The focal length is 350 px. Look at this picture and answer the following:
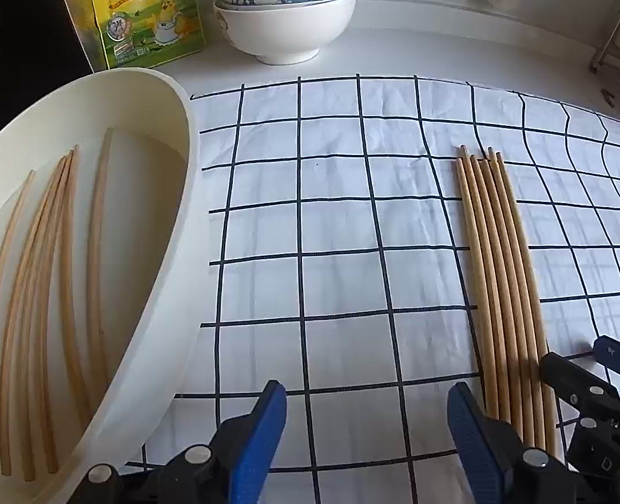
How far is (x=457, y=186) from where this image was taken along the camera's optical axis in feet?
0.736

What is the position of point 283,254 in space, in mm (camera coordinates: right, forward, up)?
(-15, 202, -1)

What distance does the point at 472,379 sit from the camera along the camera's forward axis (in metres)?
0.159

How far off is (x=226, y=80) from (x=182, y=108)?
17.8cm

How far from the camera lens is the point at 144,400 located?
11.1cm

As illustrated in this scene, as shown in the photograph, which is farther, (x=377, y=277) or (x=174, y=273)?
(x=377, y=277)

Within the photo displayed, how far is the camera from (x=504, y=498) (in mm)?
55

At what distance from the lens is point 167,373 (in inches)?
5.03

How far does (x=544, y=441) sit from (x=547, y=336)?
63 mm

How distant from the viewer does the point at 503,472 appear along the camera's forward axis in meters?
0.060

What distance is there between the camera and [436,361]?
165mm

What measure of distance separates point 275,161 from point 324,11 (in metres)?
0.143

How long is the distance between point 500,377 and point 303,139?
20.2 centimetres

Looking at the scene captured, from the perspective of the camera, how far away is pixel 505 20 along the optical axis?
326 mm

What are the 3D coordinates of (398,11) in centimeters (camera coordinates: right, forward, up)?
(9.0, 34.0, 29.4)

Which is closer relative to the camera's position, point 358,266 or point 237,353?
point 237,353

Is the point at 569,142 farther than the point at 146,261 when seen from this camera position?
Yes
